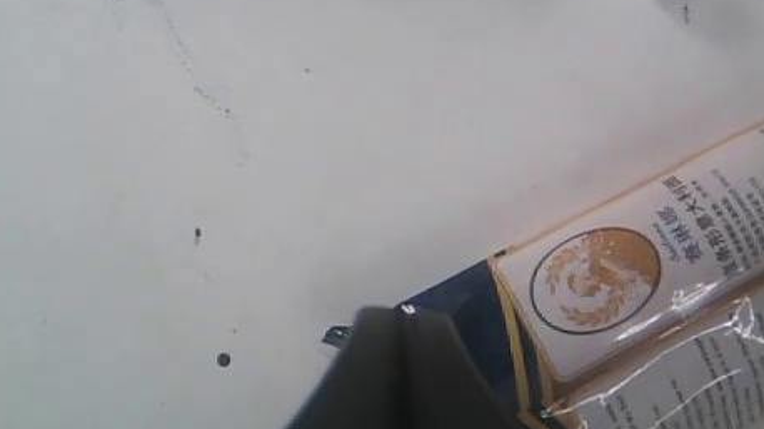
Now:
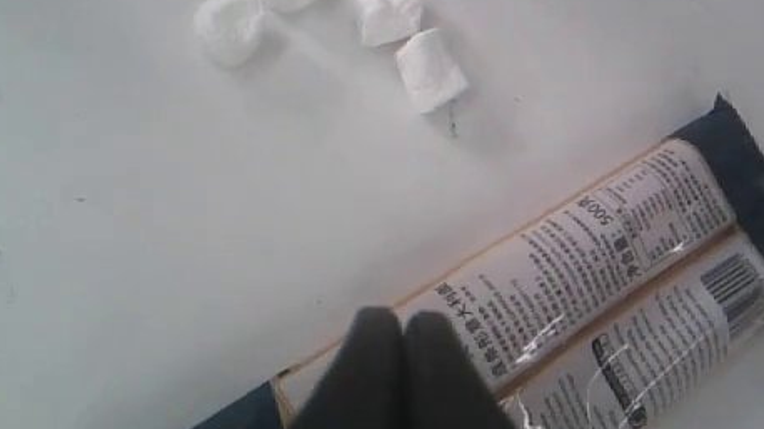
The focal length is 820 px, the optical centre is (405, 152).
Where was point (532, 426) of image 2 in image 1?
[763, 333]
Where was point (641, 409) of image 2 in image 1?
out of view
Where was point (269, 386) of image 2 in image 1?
[486, 264]
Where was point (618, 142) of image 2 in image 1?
out of view
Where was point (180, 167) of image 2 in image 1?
[400, 43]
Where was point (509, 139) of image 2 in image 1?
[750, 25]
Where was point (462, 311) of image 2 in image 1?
[692, 206]
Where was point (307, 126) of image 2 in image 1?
[529, 4]
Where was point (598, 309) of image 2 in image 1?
out of view
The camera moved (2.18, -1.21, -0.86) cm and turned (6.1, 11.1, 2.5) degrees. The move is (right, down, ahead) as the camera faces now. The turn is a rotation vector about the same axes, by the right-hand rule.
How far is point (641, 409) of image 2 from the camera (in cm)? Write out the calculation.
Match in image 1: out of view, so can't triangulate
Depth by eye ≈ 31.5 cm
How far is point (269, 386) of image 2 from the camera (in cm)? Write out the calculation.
Match in image 1: (486, 264)
Lens distortion: small
With the camera's turn undone = (486, 264) rotated by (-6.1, -11.1, -2.5) degrees = (333, 354)
Shift in x = 333 − 269 = 64 px
Pixels from centre = 333 − 405 = -72 px
Depth = (focal length × move right − pixels from centre × move ahead) ÷ shift = (820 × 2.18 − (-72) × (-0.86)) ÷ 64 = (1787.6 − 61.92) ÷ 64 = 1725.68 ÷ 64 = 27.0 cm
